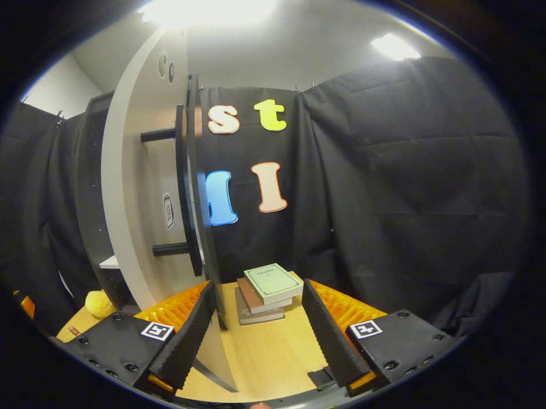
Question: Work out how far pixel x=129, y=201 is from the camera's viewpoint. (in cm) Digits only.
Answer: 8.7

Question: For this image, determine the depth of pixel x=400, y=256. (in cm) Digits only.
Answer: 62.1

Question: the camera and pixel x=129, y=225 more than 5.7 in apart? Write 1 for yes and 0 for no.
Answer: 0

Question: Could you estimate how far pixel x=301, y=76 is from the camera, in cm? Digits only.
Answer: 98.9

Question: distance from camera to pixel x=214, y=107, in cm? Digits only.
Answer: 82.4

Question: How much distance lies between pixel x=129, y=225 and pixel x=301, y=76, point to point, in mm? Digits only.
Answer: 1436

